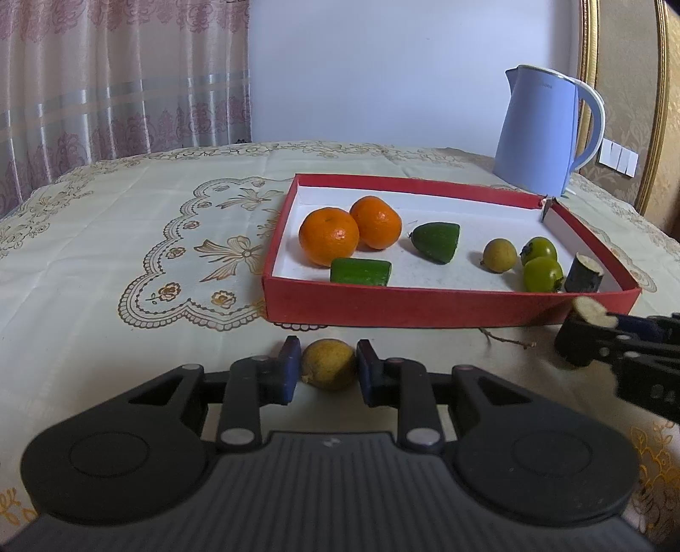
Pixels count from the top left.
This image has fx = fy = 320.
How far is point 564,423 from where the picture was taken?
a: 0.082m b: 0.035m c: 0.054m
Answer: c
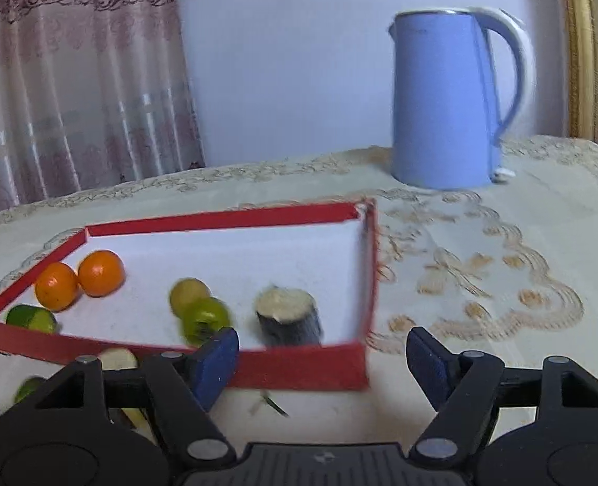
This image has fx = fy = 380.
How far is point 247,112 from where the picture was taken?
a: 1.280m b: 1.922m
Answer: a
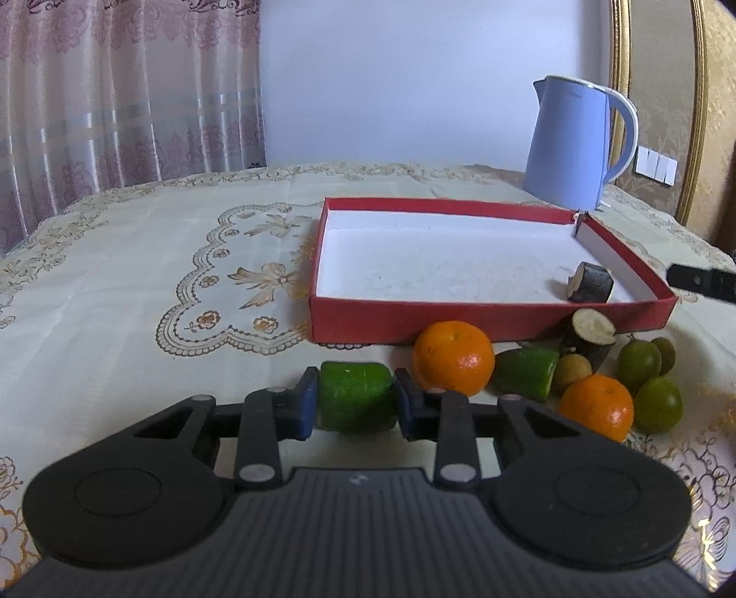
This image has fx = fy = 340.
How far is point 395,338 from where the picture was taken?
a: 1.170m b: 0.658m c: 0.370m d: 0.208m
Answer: d
